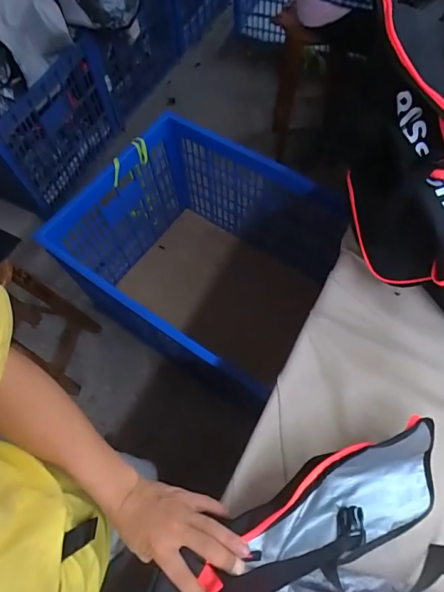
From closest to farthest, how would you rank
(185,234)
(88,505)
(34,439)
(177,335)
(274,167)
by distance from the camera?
(34,439), (88,505), (177,335), (274,167), (185,234)

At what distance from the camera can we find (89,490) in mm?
489

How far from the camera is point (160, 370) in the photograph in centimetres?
135.3

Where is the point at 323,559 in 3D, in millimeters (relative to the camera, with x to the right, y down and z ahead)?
(125, 323, 489)

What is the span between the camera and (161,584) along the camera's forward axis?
462 millimetres

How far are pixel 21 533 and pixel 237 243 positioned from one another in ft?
4.196

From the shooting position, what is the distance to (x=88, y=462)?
478 mm

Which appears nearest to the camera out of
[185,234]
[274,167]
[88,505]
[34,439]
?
[34,439]

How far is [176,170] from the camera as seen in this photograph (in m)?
1.513

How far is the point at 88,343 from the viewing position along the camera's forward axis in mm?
1419

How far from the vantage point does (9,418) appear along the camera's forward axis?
43.3 centimetres

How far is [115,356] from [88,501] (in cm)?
88.6

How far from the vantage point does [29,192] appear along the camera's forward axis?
1616mm

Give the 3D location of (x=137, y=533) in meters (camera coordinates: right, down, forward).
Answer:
(-0.100, 0.283, 0.475)

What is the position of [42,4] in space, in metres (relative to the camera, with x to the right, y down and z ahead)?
(-0.623, -1.016, 1.390)

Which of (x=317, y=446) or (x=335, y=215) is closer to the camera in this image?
(x=317, y=446)

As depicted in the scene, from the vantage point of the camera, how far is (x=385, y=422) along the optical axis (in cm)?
61.1

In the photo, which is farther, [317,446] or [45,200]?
[45,200]

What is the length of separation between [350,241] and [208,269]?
2.879 ft

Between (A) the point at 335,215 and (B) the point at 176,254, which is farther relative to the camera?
(B) the point at 176,254

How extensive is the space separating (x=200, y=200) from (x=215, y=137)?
33.6cm

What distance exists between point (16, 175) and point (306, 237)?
3.624 feet

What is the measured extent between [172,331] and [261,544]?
0.565 metres
